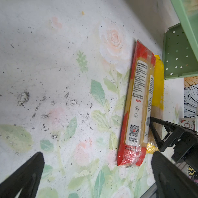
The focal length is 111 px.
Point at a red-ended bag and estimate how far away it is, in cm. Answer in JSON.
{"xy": [137, 106], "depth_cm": 25.9}
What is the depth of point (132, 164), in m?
0.250
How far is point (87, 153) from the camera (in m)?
0.201
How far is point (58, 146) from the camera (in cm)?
16.8
